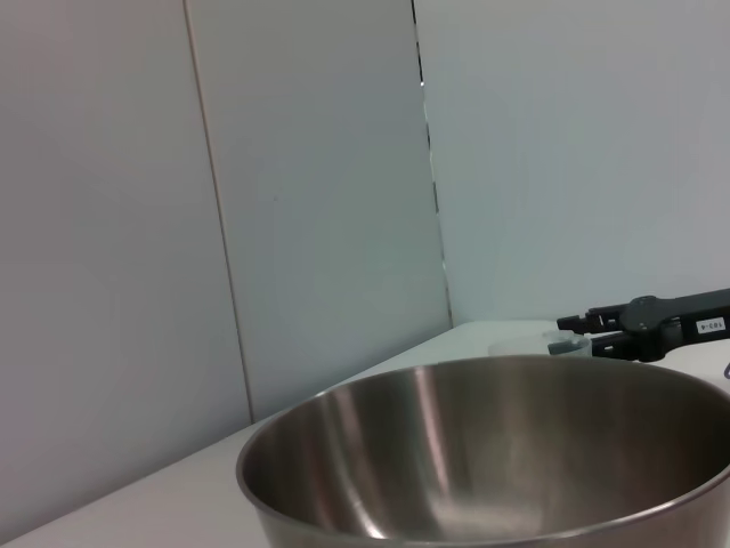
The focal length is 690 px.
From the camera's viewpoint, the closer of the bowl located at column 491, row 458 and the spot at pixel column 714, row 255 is the bowl located at column 491, row 458.
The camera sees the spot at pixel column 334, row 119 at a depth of 77.0 cm.
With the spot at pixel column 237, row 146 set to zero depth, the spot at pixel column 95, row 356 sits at -11.9 cm.
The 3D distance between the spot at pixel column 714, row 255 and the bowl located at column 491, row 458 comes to 48.8 cm.
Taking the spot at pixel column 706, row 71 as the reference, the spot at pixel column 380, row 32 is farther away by 12.4 cm.
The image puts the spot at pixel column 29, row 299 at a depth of 49.7 cm.
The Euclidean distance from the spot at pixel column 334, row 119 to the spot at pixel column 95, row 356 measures 37.5 cm.
